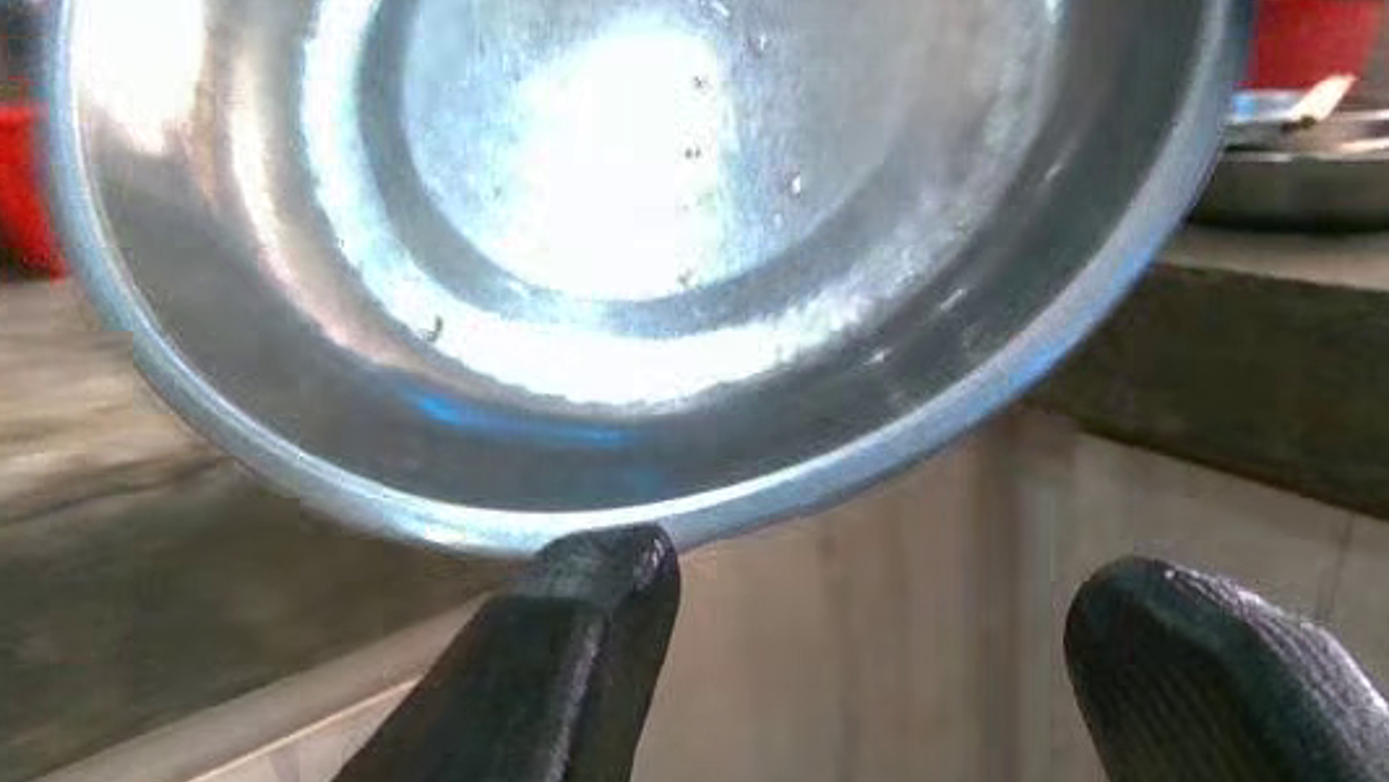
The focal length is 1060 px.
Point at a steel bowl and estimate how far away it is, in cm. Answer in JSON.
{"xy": [535, 183], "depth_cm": 18.5}
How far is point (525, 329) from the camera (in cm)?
17.9
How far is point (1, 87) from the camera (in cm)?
55.4
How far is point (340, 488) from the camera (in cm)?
14.6
